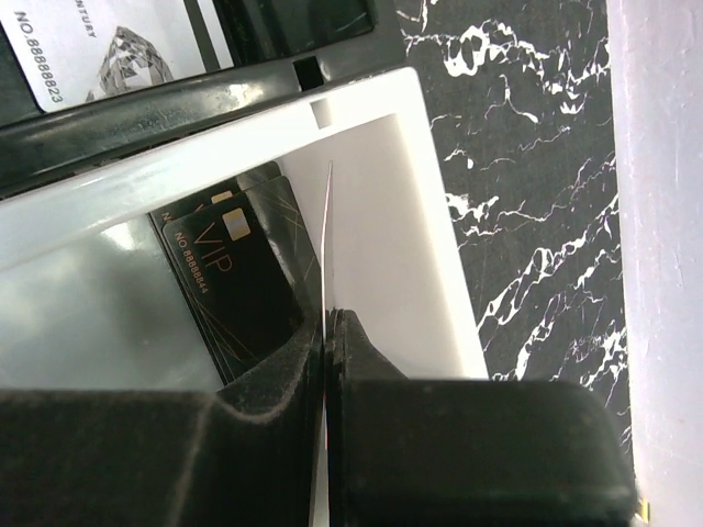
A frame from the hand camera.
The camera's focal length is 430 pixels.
Q: Straight-line distance, the spot at pixel x=185, y=295 to the spot at pixel x=164, y=64 in inches? Reply in plain English.
A: Straight-line distance, the spot at pixel x=185, y=295 to the spot at pixel x=164, y=64: 3.2in.
Q: Which one is deeper in the image, the spot at pixel x=246, y=46 or the spot at pixel x=178, y=175? Reply in plain English.
A: Of the spot at pixel x=178, y=175 and the spot at pixel x=246, y=46, the more distant from the viewpoint is the spot at pixel x=246, y=46.
Q: closer to camera: the spot at pixel x=628, y=154 or the spot at pixel x=164, y=64? Reply in plain English.
A: Comparing how far the spot at pixel x=628, y=154 and the spot at pixel x=164, y=64 are from the camera, the nearer is the spot at pixel x=164, y=64.
Q: The spot at pixel x=185, y=295 further away than the spot at pixel x=445, y=100? Answer yes or no.
A: no
Q: Tell me the distance from the camera to the spot at pixel x=46, y=33. I need it in inches. Reply in plain English.
A: Seen from the camera, the spot at pixel x=46, y=33 lies at a depth of 5.0in.
